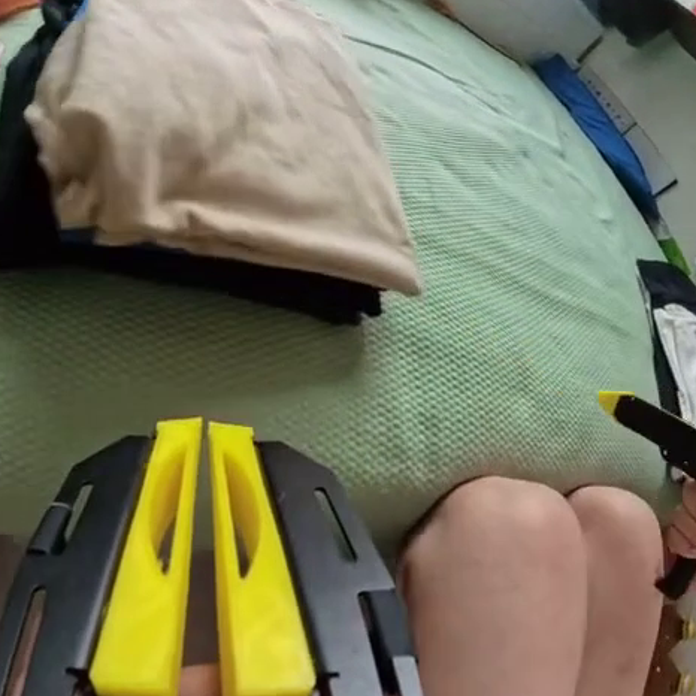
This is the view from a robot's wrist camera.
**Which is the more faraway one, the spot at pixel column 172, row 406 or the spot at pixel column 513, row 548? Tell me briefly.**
the spot at pixel column 513, row 548

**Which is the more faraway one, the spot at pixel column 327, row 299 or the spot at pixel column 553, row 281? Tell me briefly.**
the spot at pixel column 553, row 281

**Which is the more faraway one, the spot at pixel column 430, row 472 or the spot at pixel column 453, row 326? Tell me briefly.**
the spot at pixel column 453, row 326

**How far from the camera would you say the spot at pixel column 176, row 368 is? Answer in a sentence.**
That's 258 millimeters.

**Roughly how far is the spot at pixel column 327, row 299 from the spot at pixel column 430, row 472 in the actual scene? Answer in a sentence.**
It comes to 168 millimeters.

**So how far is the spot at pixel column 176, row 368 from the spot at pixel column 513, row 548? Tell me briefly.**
Roughly 288 millimeters.

